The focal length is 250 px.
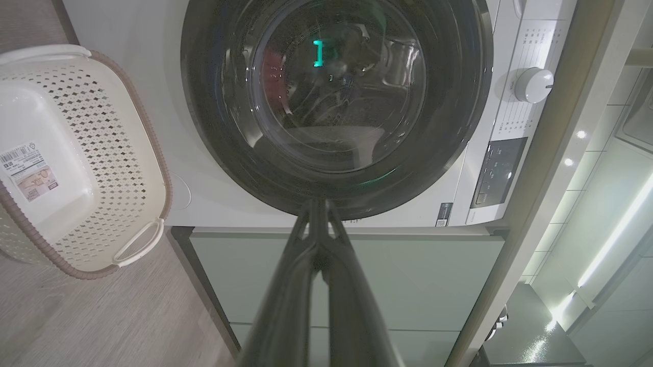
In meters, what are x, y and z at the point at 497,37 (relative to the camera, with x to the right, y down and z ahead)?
(0.265, -0.211, 0.373)

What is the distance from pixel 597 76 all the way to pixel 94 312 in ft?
3.189

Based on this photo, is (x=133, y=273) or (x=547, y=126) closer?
(x=547, y=126)

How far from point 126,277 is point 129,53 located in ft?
1.550

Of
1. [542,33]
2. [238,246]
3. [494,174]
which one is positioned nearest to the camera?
[542,33]

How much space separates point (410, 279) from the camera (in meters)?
0.647

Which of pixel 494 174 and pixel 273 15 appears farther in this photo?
pixel 494 174

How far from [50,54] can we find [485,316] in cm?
102.1

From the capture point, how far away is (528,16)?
0.357 meters

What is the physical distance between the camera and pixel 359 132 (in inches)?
18.75

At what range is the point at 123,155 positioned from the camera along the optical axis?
17.94 inches

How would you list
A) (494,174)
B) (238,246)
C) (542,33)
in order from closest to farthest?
(542,33) → (494,174) → (238,246)

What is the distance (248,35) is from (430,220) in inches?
19.78

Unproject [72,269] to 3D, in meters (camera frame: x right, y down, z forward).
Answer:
(-0.332, 0.125, 0.315)

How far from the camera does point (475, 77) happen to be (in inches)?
14.83

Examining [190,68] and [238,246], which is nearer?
[190,68]

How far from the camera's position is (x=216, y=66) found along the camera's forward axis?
397mm

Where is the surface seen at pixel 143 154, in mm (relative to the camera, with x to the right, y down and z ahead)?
(-335, -40, 457)

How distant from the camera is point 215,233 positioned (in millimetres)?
635

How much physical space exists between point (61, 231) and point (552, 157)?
87.8 centimetres

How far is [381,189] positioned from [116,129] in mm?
494

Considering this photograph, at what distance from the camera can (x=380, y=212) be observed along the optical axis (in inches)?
19.82

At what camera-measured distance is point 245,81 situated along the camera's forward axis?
0.435 meters
